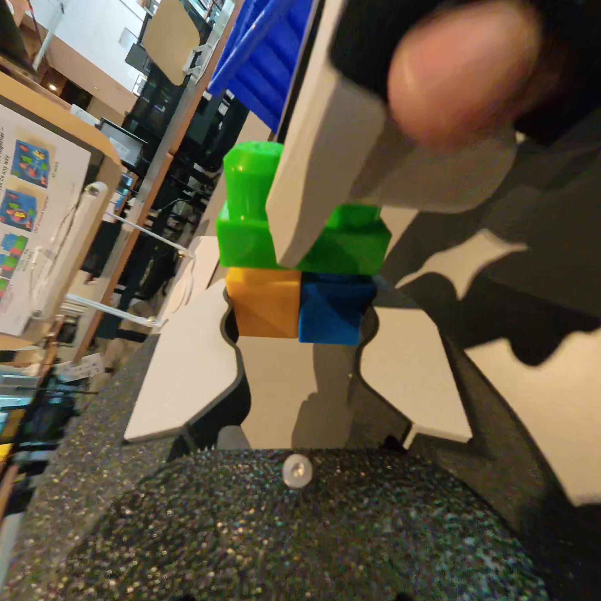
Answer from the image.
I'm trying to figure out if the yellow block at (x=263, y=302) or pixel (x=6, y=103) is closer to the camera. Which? The yellow block at (x=263, y=302)
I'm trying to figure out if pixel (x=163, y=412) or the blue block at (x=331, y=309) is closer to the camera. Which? Pixel (x=163, y=412)
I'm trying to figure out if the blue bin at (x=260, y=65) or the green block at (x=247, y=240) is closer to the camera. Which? The green block
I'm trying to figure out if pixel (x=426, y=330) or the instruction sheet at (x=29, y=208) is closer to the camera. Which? Pixel (x=426, y=330)
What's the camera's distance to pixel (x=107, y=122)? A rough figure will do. ~1.90 metres
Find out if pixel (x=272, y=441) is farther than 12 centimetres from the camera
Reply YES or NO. YES
